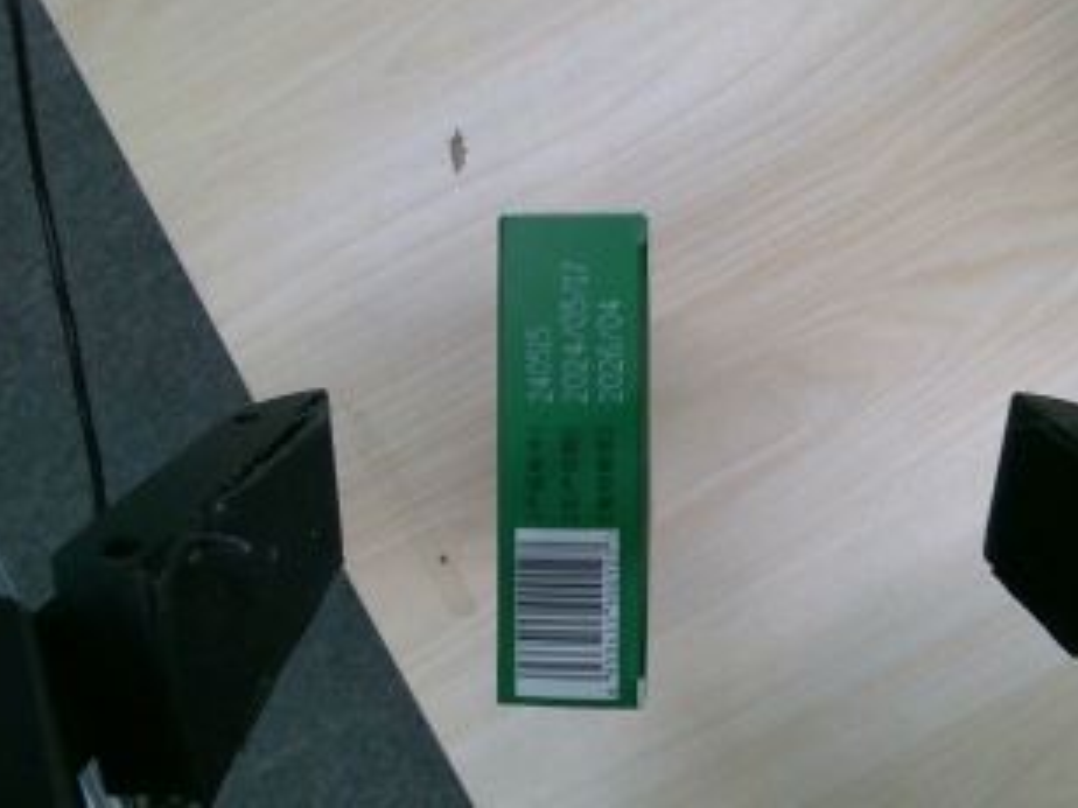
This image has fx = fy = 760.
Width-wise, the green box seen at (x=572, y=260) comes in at 2.7 centimeters.
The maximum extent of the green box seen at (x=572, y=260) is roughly 8.9 centimeters.
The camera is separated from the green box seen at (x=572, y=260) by 13.7 centimeters.
